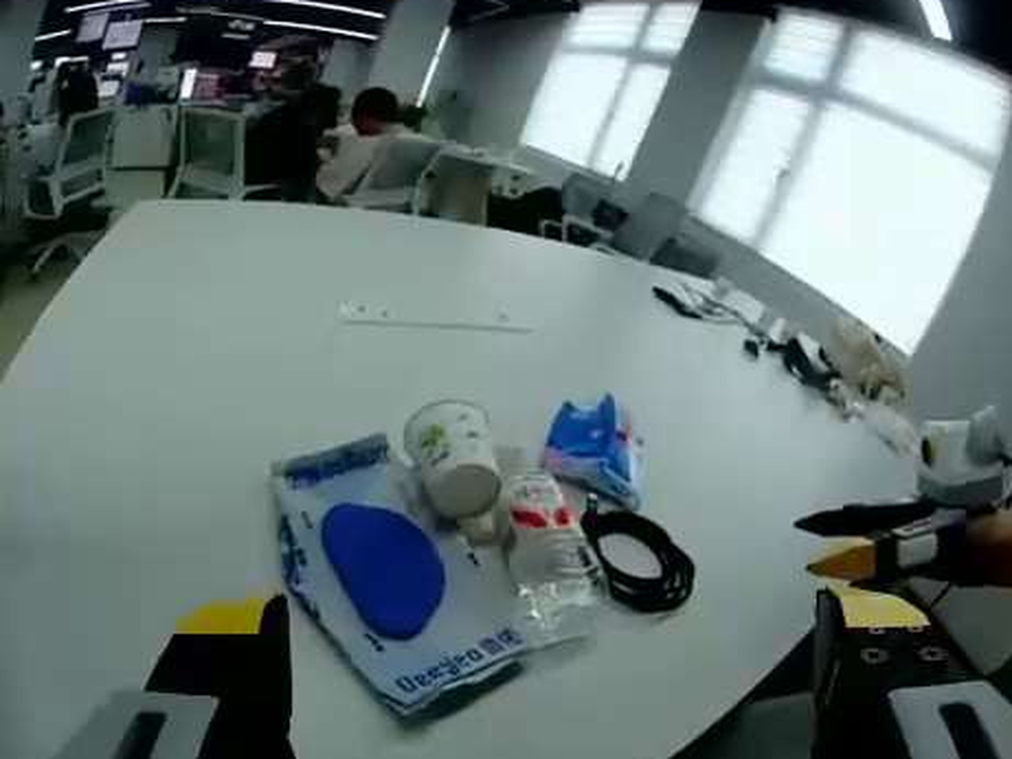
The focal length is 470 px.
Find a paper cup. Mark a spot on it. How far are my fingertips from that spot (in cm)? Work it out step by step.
Where the fingertips would meet: pixel (529, 582), depth ≈ 12.4 cm
Paper cup: pixel (451, 448), depth ≈ 33.4 cm
Ahead = object depth − fingertip depth = 33.4 − 12.4 = 21.0 cm
Right of the fingertips ≈ -6.1 cm
Down from the fingertips ≈ -1.8 cm
Straight-line distance = √(ahead² + right² + down²) = √(21.0² + (-6.1)² + (-1.8)²) = 21.9 cm
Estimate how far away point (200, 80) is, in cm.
189.8
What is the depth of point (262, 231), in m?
0.723
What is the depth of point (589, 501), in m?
0.415
